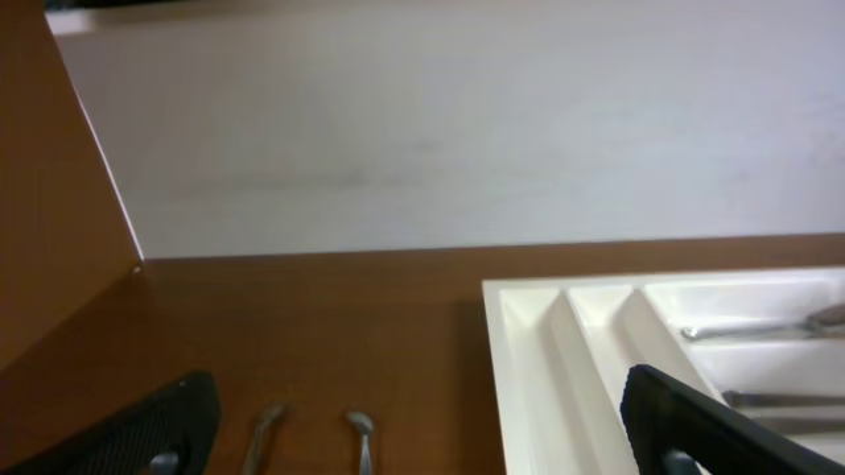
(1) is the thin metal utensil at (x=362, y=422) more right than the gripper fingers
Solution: nope
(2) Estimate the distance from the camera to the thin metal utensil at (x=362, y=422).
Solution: Looks like 398 millimeters.
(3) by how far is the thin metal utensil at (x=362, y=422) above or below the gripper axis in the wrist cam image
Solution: Roughly 257 millimeters down.
